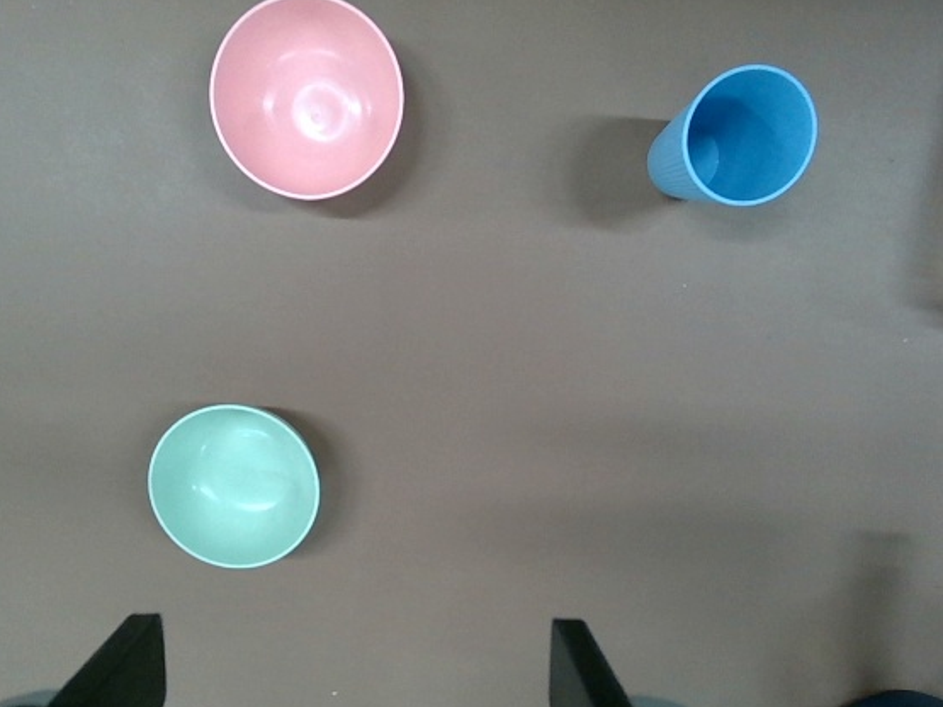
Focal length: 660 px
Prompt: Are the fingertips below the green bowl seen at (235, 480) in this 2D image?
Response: yes

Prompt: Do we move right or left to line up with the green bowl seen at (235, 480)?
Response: left

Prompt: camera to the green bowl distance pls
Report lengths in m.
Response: about 0.562 m

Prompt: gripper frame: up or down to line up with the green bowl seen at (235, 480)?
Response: down

